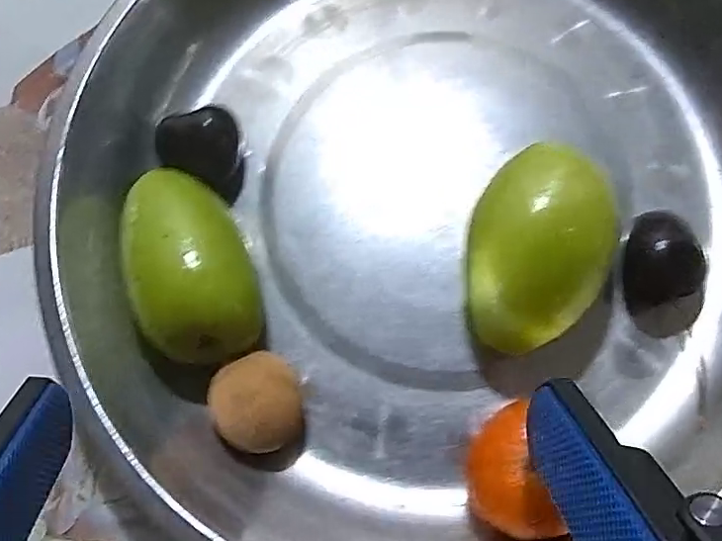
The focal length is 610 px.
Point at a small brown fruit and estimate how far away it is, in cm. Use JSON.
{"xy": [256, 397], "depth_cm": 14.9}
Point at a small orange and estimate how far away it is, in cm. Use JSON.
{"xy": [508, 495], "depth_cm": 12.4}
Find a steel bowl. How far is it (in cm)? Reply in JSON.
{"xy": [394, 18], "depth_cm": 19.8}
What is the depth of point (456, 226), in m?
0.174
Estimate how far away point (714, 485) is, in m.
0.111
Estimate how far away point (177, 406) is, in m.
0.164
